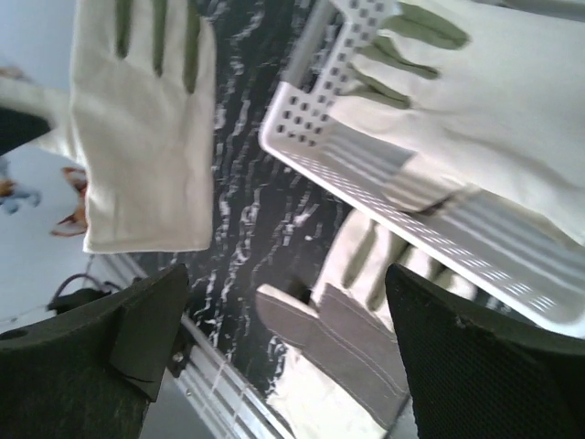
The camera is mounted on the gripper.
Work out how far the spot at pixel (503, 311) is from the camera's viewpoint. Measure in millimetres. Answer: It's about 274 millimetres away.
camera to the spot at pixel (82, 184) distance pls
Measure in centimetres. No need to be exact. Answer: About 73 centimetres.
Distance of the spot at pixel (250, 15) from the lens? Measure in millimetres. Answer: 522 millimetres.
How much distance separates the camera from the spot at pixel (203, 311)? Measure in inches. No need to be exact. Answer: Close to 20 inches.
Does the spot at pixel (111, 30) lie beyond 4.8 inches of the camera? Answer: yep
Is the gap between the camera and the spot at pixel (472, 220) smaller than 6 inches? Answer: nope
